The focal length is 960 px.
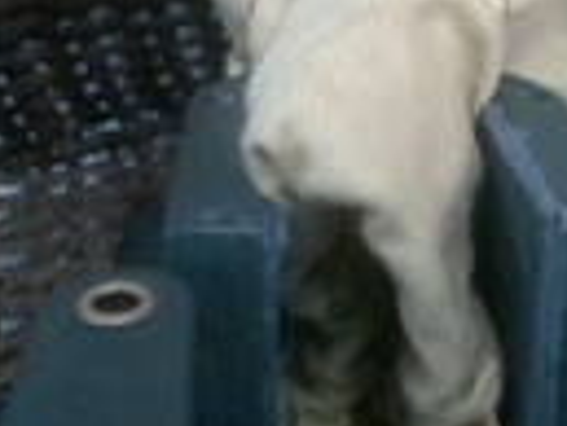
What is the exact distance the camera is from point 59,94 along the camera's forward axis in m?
0.320

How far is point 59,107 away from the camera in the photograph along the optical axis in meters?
0.325

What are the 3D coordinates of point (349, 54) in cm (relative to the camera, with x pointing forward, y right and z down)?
(9.2, 0.6, -1.5)

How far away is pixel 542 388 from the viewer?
0.268 feet

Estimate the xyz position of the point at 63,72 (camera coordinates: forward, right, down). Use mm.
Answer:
(312, -72, -47)

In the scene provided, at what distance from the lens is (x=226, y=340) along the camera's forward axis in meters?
0.079

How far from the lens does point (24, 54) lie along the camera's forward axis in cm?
30.1

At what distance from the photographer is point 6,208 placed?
0.330m

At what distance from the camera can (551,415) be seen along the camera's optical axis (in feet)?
0.268

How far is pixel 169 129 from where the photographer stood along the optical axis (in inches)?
13.47

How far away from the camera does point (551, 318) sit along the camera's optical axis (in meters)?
0.079

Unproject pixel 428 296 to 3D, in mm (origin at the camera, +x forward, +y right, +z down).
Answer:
(88, 13, 7)
